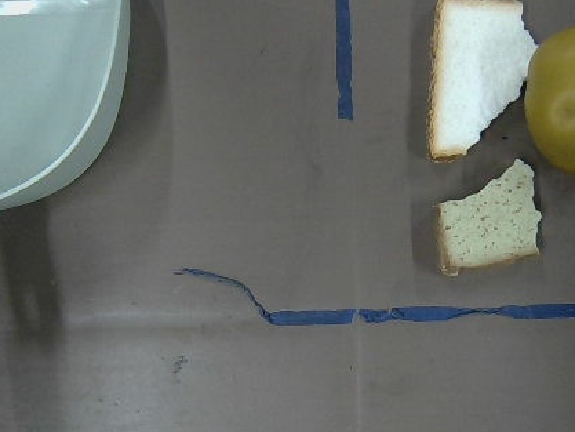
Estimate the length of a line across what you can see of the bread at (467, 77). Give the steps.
Actual size ≈ 6.0 cm
Opposite edges: (431, 76), (522, 81)
Apparent size = √((522 − 431)² + (81 − 76)²) = 91 px
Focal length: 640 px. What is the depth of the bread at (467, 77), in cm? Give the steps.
Depth = focal length × actual size ÷ apparent size = 640 × 6.0 ÷ 91 = 42.2 cm
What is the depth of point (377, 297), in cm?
44.1
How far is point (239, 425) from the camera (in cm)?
44.1
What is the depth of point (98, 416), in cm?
43.8
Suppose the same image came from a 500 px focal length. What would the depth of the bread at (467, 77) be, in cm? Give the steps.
Depth = focal length × actual size ÷ apparent size = 500 × 6.0 ÷ 91 = 33.0 cm
